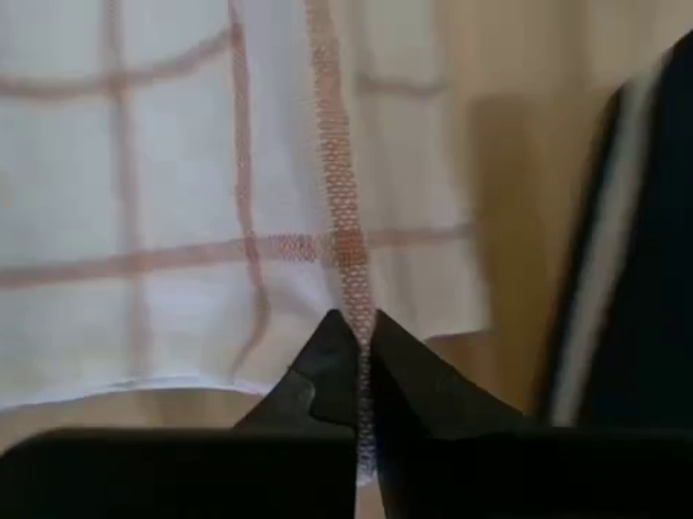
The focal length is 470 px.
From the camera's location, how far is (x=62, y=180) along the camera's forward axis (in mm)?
168

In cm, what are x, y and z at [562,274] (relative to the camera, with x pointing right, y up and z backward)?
(11.5, -0.8, -25.9)

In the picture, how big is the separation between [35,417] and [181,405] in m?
0.052

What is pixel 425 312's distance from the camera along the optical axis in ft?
0.734

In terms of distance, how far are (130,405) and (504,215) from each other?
19.4 cm

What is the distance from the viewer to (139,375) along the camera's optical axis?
0.174 meters

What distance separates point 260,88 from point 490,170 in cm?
12.5

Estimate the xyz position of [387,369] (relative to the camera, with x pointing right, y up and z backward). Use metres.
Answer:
(0.007, -0.018, -0.078)

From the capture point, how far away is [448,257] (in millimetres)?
229

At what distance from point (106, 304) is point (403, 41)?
0.175 m

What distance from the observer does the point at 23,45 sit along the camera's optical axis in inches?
6.32

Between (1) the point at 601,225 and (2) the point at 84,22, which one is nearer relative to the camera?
(2) the point at 84,22

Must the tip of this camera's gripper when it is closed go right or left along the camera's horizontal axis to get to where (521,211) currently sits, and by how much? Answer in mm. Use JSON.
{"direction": "right", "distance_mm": 87}

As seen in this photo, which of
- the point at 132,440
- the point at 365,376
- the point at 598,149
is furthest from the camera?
the point at 598,149

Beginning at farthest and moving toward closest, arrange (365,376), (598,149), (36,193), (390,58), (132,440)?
(598,149) > (390,58) > (36,193) > (365,376) > (132,440)

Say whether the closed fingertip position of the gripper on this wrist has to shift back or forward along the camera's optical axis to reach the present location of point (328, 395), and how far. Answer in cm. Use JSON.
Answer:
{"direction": "back", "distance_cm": 4.4}

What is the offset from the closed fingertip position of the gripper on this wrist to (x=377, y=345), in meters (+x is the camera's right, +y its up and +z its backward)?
(0.003, 0.003, 0.023)

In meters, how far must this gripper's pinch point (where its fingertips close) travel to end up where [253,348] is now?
0.079

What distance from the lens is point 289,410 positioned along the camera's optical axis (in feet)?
0.202

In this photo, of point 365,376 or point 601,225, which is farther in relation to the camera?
point 601,225

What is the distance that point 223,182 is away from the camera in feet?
0.586

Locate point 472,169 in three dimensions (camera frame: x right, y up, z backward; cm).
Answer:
(6.2, 4.5, -23.7)

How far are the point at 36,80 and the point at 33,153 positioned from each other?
0.088 feet

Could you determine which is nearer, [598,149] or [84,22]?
[84,22]

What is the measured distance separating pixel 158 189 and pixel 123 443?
0.159 m

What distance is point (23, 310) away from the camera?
0.539 ft

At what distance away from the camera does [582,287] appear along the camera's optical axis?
9.74 inches
